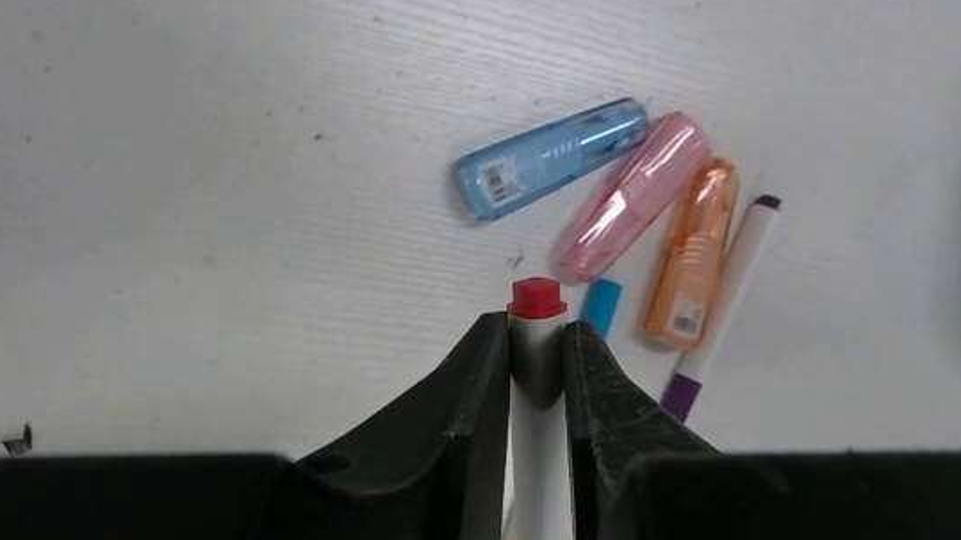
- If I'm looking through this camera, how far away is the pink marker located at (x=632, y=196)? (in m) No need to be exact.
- The depth is 0.29 m.
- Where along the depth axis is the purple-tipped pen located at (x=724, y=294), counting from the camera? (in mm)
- Close to 311 mm.
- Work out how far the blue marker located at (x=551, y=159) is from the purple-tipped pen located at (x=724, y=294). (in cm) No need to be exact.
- Approximately 10 cm.
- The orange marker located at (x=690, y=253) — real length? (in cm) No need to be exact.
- Roughly 9 cm at its longest.
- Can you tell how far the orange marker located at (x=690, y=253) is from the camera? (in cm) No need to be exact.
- Approximately 30 cm.
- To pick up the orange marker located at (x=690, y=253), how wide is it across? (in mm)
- The orange marker located at (x=690, y=253): about 28 mm.
